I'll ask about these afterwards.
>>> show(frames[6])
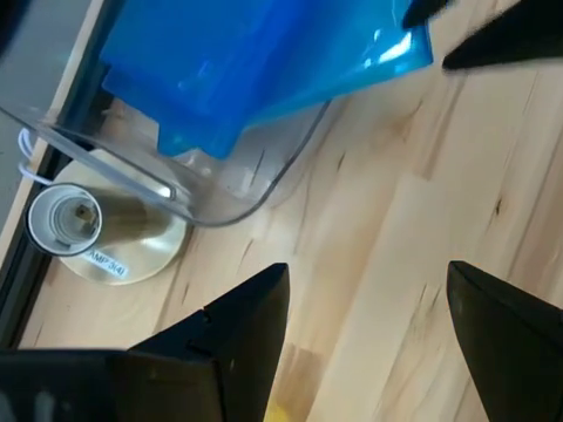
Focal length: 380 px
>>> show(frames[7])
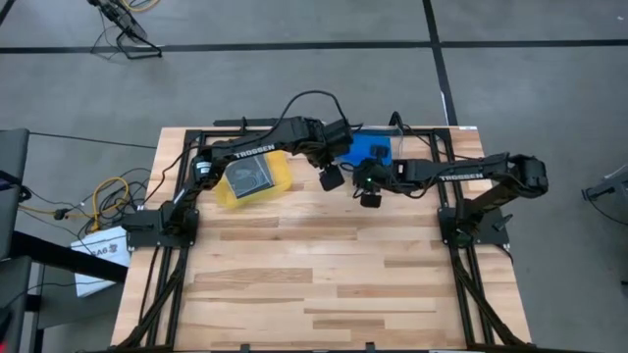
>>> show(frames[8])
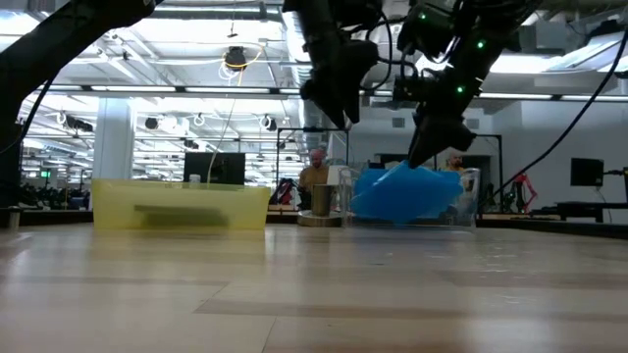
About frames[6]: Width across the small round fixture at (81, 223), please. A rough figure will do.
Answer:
I'd say 4 inches.
